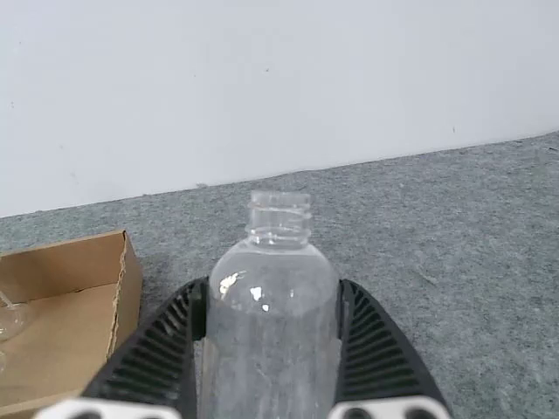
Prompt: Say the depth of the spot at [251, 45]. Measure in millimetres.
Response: Around 412 millimetres.

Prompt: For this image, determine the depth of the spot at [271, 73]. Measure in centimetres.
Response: Roughly 42.6 centimetres.

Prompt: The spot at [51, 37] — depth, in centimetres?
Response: The depth is 39.3 centimetres.

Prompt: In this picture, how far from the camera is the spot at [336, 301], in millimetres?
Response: Maybe 121 millimetres.

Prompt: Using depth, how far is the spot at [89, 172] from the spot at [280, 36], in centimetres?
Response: 27.1 centimetres

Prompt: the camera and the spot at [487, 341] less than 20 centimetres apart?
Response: no

